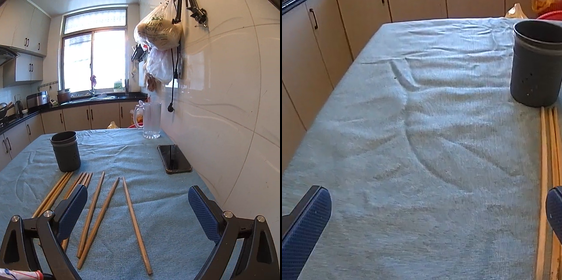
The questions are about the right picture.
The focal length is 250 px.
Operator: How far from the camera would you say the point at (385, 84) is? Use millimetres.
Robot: The point at (385, 84) sits about 407 mm away.
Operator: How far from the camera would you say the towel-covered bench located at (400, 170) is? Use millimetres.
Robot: The towel-covered bench located at (400, 170) sits about 281 mm away.
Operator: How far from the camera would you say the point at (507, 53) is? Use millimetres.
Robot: The point at (507, 53) sits about 442 mm away.
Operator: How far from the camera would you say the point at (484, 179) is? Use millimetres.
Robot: The point at (484, 179) sits about 258 mm away.
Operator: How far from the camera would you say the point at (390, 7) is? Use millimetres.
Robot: The point at (390, 7) sits about 1443 mm away.
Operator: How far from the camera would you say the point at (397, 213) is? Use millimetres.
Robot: The point at (397, 213) sits about 241 mm away.
